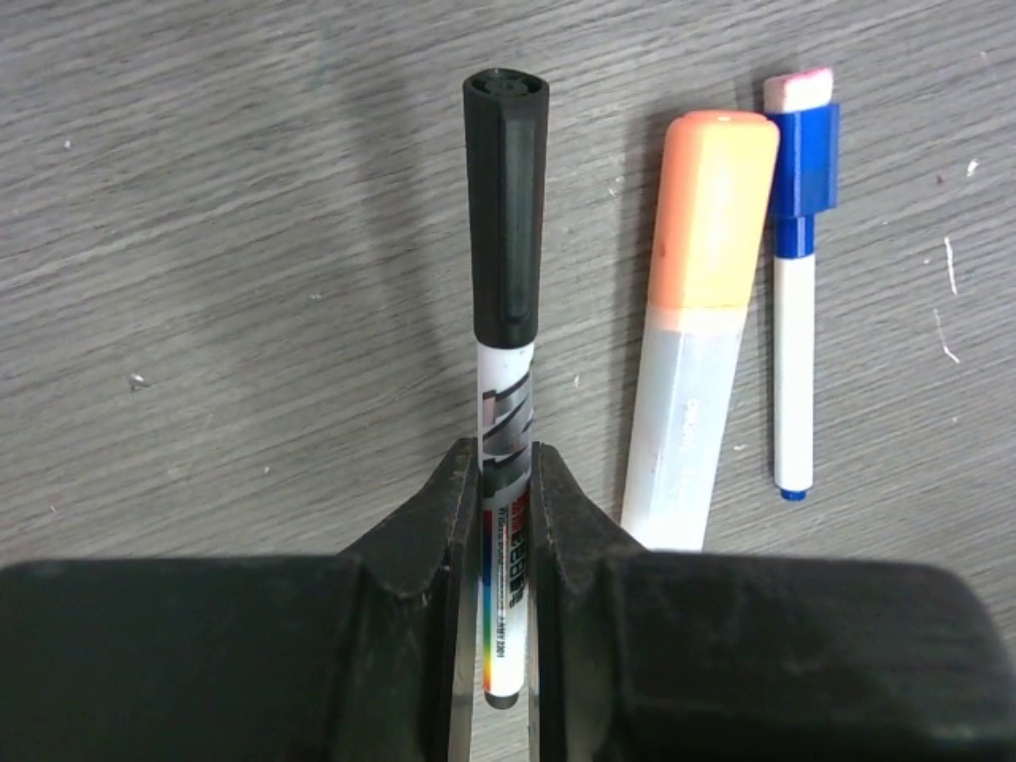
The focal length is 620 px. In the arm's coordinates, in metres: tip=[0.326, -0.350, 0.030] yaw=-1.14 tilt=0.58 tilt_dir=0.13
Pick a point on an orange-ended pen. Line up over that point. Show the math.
Orange-ended pen: pixel (718, 151)
Spot straight below the gripper: (499, 454)
Error right in the image ≈ 0.042 m
Error up in the image ≈ 0.069 m
Image right, in the arm's axes = (cos(yaw), sin(yaw)) = (cos(-1.14), sin(-1.14)) = (0.418, -0.909)
Image up, in the arm's axes = (-sin(yaw), cos(yaw)) = (0.909, 0.418)
Move = error right · image right + error up · image up = 0.042 · (0.418, -0.909) + 0.069 · (0.909, 0.418) = (0.080, -0.009) m
Goal = tip + move = (0.326, -0.350) + (0.080, -0.009) = (0.406, -0.359) m
Distance to move = √(0.080² + (-0.009)²) = 0.081 m
Lined up to begin with (within 0.02 m)? 0.081 ≥ 0.02, so no
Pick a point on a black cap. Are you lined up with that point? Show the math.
Black cap: pixel (505, 102)
Spot straight below the gripper: (499, 454)
Error right in the image ≈ -0.007 m
Error up in the image ≈ 0.073 m
Image right, in the arm's axes = (cos(yaw), sin(yaw)) = (cos(-1.14), sin(-1.14)) = (0.418, -0.909)
Image up, in the arm's axes = (-sin(yaw), cos(yaw)) = (0.909, 0.418)
Move = error right · image right + error up · image up = -0.007 · (0.418, -0.909) + 0.073 · (0.909, 0.418) = (0.063, 0.037) m
Goal = tip + move = (0.326, -0.350) + (0.063, 0.037) = (0.389, -0.313) m
Distance to move = √(0.063² + 0.037²) = 0.073 m
Lined up (within 0.02 m)? 0.073 ≥ 0.02, so no
